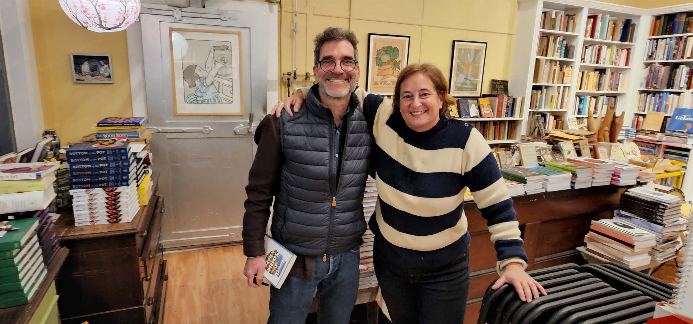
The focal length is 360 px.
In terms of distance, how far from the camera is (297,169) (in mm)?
1418

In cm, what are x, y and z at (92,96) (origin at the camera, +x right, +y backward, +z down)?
(-216, -310, -56)

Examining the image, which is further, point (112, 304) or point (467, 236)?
point (112, 304)

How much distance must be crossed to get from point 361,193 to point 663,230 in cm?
231

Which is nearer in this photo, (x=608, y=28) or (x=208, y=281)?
(x=208, y=281)

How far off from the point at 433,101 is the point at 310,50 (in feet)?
8.70

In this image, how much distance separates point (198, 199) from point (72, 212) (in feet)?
5.30

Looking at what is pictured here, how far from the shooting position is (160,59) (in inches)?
124

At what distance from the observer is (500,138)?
4.73 m

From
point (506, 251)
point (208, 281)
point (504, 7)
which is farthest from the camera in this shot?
point (504, 7)

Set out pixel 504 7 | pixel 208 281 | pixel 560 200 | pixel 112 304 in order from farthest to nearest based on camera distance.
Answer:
pixel 504 7, pixel 208 281, pixel 560 200, pixel 112 304

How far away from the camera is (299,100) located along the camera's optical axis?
1.47 meters

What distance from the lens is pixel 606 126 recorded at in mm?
3340

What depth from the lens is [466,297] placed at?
4.66 feet

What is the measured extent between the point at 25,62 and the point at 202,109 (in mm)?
1264

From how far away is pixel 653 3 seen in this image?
5.08m

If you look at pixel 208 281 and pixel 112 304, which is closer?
pixel 112 304

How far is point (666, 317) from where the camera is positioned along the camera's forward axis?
75 centimetres

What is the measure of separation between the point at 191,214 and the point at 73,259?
1864mm

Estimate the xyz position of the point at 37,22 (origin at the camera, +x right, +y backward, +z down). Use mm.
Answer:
(-2405, -2824, -1086)

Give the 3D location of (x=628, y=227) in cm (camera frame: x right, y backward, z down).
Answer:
(190, -245, 44)

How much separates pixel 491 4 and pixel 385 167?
12.8ft

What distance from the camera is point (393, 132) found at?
56.2 inches
